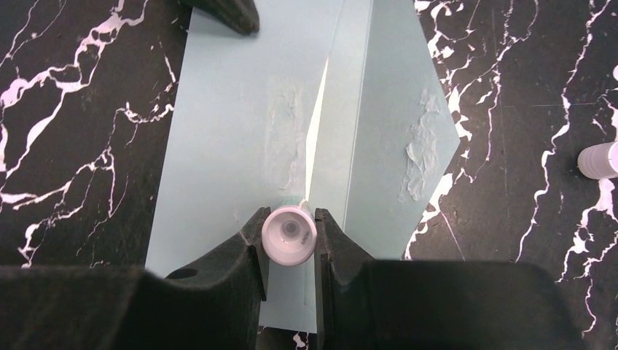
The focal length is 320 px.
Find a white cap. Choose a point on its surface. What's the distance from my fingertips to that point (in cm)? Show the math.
Where the fingertips would meet: pixel (292, 215), depth: about 14.9 cm
White cap: pixel (288, 229), depth: about 12.6 cm
Ahead = object depth - fingertip depth = 12.6 - 14.9 = -2.3 cm
Right of the fingertips: about 0.0 cm
Down from the fingertips: about 0.3 cm
Straight-line distance = sqrt(ahead^2 + right^2 + down^2) = sqrt((-2.3)^2 + 0.0^2 + 0.3^2) = 2.3 cm
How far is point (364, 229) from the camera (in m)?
0.18
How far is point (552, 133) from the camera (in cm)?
18.8
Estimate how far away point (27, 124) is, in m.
0.19
